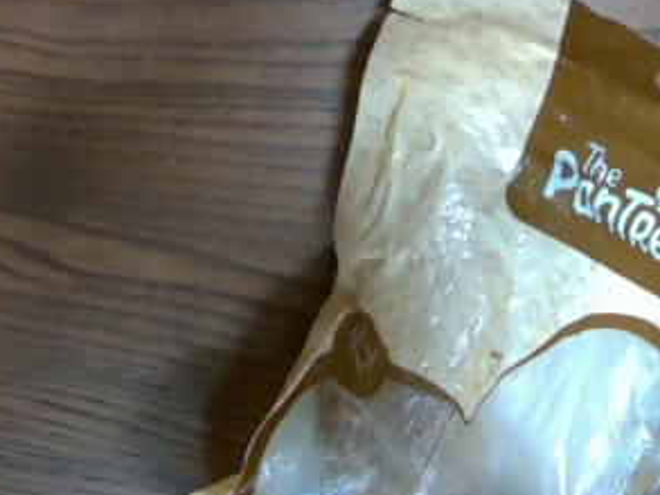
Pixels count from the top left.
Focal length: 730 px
Is the spot at pixel (368,313) less than 10cm away from where the picture was taken? Return a boolean.
false
depth from camera for the spot at pixel (201,383)
Answer in cm.
22.2cm
Estimate the camera's range to the spot at pixel (467,201). Answer in cm.
17.8cm
The spot at pixel (233,235) is less than 40cm from camera, true? Return a boolean.
true
Give the depth of the spot at pixel (591,311) relative to the camera. Answer in cm.
19.3cm
Is the camera more than 40cm away from the spot at pixel (41,1)? Return a boolean.
false
Does the gap between the lens and the spot at pixel (638,262) exceed 50cm? Return a boolean.
false
